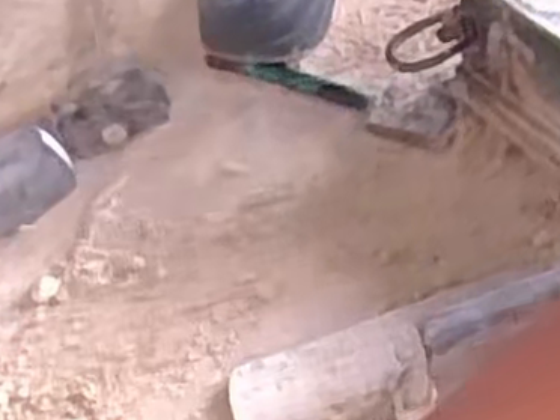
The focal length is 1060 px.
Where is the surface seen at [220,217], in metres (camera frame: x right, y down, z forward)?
(-0.045, 0.005, 0.869)

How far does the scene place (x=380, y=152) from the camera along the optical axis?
0.864 metres

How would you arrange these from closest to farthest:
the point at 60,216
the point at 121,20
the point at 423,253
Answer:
the point at 423,253 → the point at 60,216 → the point at 121,20

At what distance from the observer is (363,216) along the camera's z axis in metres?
0.832

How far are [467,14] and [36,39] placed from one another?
407 mm

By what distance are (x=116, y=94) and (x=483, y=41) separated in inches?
11.94

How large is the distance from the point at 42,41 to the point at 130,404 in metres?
0.401

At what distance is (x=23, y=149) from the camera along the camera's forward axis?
0.862m

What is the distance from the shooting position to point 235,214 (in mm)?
868

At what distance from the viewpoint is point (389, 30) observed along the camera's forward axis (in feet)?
3.260

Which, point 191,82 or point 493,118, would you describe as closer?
point 493,118

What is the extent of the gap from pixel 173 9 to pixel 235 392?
434 millimetres

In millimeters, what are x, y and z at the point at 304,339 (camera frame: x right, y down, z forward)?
(19, 90, 760)

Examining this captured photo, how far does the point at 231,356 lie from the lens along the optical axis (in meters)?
0.767

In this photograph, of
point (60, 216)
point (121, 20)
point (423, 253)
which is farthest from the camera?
point (121, 20)

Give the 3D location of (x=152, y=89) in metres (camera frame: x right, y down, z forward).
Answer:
(-0.104, -0.101, 0.914)

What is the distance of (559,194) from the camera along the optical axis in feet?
2.683

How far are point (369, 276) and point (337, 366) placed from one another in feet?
0.281

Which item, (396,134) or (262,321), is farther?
(396,134)

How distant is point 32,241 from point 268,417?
28.3cm

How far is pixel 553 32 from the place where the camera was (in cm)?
75.3

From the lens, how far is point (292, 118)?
0.922 meters

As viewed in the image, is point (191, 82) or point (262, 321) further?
point (191, 82)
